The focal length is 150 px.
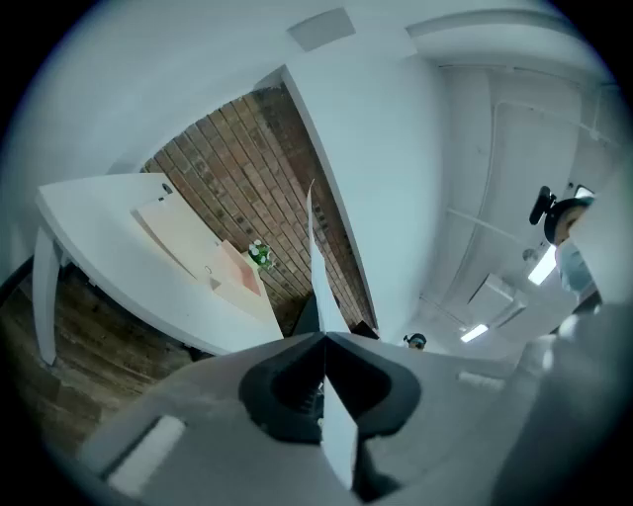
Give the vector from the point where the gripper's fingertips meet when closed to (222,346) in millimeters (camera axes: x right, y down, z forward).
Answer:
(-222, 146, 154)

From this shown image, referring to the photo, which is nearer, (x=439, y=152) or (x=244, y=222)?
(x=244, y=222)

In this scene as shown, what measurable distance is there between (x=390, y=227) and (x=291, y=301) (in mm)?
990

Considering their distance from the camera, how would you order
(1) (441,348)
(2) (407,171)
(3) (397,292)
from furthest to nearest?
(1) (441,348), (3) (397,292), (2) (407,171)

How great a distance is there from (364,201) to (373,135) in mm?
387

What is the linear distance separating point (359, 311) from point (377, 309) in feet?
0.77

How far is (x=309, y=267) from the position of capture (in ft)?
3.56

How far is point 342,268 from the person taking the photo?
1.28m

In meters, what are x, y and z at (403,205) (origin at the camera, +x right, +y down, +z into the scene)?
(0.674, -0.410, 1.088)

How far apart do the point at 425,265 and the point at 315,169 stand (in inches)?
89.16

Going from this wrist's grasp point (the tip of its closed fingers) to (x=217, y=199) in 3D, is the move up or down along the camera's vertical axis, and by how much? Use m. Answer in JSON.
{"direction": "up", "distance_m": 0.320}

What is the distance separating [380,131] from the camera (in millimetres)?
687

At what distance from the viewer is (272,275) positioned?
95.3 centimetres

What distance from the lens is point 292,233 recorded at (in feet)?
2.94

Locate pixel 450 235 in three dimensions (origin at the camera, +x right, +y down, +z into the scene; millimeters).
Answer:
(1995, -303, 1848)

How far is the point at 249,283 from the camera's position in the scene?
0.62 metres

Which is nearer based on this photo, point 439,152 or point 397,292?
point 439,152

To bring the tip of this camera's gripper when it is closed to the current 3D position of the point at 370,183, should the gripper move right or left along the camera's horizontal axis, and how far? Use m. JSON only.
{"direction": "right", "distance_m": 0.298}

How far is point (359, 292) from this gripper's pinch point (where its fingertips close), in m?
1.61

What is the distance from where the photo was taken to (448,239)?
75.47 inches

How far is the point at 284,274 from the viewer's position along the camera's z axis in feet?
3.28

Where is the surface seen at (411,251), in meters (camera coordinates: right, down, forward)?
(1.064, -0.046, 1.570)

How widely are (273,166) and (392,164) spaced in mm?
746

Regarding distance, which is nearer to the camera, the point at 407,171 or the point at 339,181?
the point at 339,181

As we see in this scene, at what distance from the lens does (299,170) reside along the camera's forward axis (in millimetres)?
736

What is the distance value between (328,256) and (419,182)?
101.9 centimetres

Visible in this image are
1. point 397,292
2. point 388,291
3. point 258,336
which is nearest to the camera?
point 258,336
